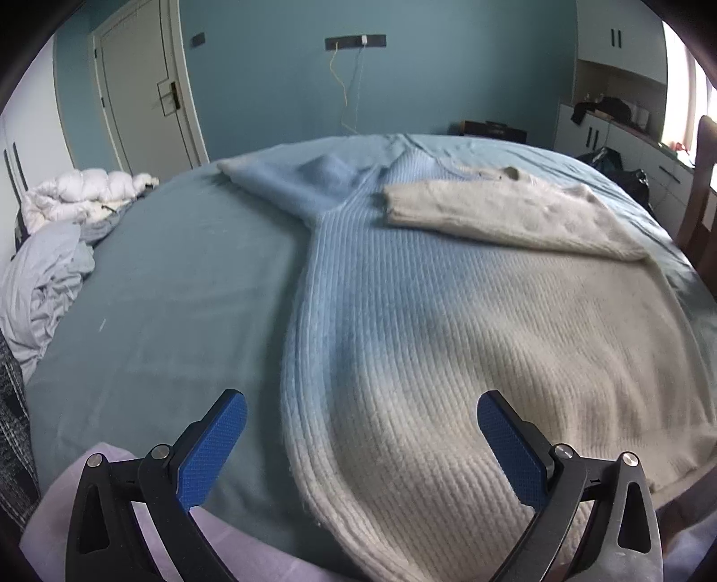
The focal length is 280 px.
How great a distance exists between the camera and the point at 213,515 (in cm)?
13.5

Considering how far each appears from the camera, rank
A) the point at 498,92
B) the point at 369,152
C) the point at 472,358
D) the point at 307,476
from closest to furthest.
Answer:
the point at 307,476 → the point at 472,358 → the point at 369,152 → the point at 498,92

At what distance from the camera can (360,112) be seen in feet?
4.581

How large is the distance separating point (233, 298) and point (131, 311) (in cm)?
17.5

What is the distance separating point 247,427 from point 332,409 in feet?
0.231

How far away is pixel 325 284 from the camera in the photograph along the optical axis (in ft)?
0.850

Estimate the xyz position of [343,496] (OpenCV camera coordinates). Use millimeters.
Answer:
(-10, 112, 139)

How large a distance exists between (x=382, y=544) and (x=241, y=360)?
18.5cm

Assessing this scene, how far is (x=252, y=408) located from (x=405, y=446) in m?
0.120

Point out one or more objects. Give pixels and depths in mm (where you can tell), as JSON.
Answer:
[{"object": "bed", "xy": [179, 287], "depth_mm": 305}, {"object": "door", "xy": [144, 99]}, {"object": "knitted sweater", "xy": [448, 340], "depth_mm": 209}, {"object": "blue sleeve", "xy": [296, 179], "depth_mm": 460}]

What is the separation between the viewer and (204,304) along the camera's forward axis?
27.9 cm

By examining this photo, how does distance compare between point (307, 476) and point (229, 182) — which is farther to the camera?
point (229, 182)

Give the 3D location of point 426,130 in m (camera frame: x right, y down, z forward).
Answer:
(0.432, -1.164, 1.487)

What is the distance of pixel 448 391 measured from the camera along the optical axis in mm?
181

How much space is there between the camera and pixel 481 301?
0.235 meters

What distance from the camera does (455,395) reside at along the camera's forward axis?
17.8 centimetres

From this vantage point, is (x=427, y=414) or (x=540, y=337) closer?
(x=427, y=414)

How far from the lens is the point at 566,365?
0.591ft
